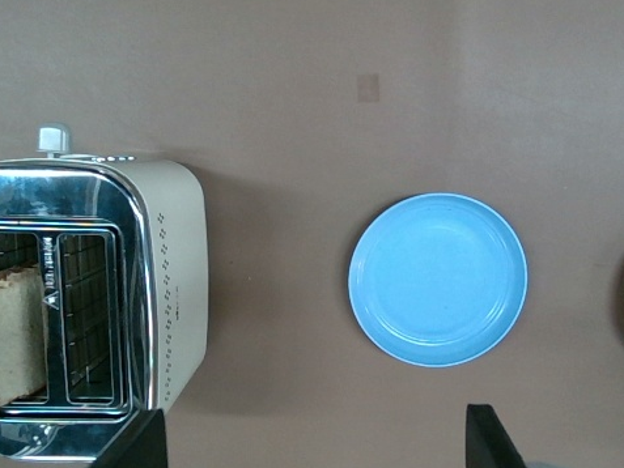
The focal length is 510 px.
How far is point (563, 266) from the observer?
56.4cm

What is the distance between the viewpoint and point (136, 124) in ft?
1.858

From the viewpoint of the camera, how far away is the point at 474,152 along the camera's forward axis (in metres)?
0.550

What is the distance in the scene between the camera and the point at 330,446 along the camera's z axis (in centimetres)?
61.5

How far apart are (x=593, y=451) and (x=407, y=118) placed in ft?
1.529

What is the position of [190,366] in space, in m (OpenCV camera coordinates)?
(-0.122, 0.134, 0.524)

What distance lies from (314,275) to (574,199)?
0.309 m

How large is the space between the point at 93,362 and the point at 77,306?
0.060 metres

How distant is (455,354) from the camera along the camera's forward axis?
57.1 centimetres

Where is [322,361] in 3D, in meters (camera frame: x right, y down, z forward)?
(0.013, 0.150, 0.598)

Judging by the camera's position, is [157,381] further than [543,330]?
No

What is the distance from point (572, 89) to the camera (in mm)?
533

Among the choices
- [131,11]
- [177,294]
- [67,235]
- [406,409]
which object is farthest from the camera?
[406,409]

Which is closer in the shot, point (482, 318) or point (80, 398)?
point (80, 398)

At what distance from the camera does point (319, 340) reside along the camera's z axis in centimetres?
59.4

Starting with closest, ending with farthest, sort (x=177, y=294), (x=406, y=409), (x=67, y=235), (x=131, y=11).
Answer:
(x=67, y=235)
(x=177, y=294)
(x=131, y=11)
(x=406, y=409)

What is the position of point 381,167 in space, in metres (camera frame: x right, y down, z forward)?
(0.078, -0.073, 0.559)

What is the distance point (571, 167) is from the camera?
21.52 inches

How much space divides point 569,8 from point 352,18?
0.772 feet

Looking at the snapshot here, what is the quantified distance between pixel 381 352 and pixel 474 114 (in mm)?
292

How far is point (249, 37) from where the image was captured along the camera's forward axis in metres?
0.544

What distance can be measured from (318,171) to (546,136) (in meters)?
0.257
